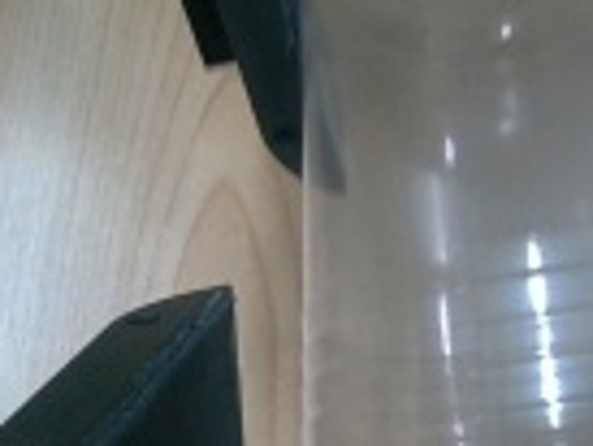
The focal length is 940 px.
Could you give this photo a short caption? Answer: Dark gripper fingers beside a see-through plastic object on a wood-grain surface.
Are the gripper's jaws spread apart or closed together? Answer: spread apart
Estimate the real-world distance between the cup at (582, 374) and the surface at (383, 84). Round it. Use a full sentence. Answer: Between the cup at (582, 374) and the surface at (383, 84), the distance is 4 cm.
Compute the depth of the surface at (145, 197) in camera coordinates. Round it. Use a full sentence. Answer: In camera coordinates, the surface at (145, 197) has a depth of 21 cm.
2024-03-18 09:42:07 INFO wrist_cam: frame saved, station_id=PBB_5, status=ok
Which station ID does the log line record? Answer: The log line records the station ID PBB_5.
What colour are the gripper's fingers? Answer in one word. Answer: Black
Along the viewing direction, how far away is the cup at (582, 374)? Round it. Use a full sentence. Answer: The camera depth at the cup at (582, 374) is 10 cm.
